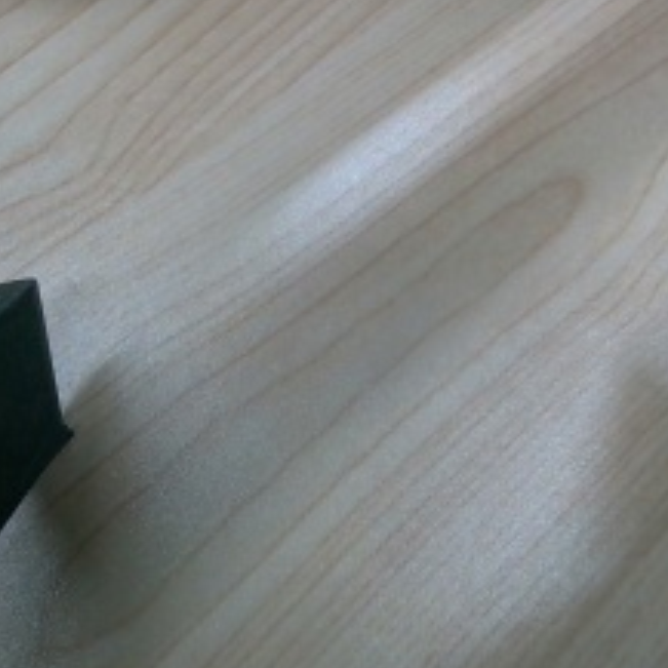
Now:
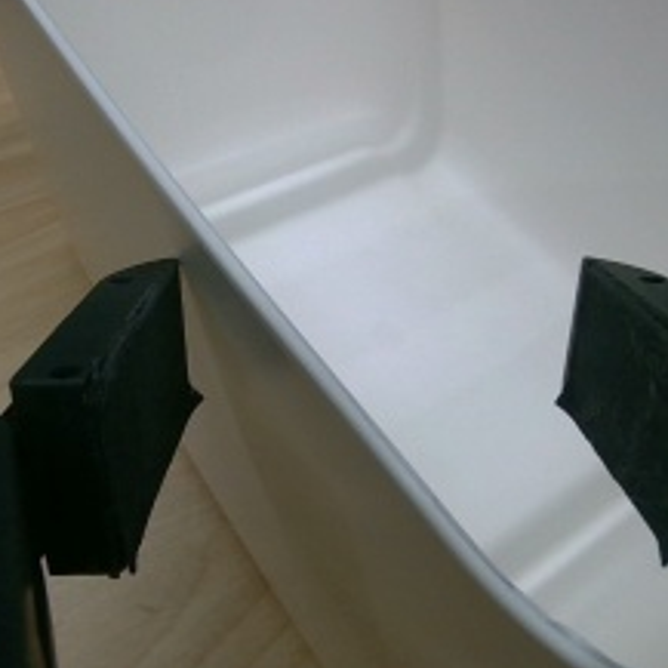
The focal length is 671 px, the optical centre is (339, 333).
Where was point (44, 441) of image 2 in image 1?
on the gripper
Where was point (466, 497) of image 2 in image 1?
out of view
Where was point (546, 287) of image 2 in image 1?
out of view
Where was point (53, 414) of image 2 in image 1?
on the gripper
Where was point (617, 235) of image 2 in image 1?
out of view
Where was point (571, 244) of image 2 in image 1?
out of view
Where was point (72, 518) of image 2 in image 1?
on the gripper
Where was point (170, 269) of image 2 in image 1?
on the gripper
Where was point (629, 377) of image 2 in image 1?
on the gripper
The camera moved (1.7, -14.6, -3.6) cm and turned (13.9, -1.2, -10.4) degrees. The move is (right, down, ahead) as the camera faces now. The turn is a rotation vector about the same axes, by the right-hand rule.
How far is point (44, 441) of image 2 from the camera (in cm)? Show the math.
Match in image 1: it moves with the camera, so can't triangulate
Estimated depth ≈ 7.6 cm
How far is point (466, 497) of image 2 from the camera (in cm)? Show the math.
Match in image 1: out of view, so can't triangulate
Estimated depth ≈ 22.0 cm
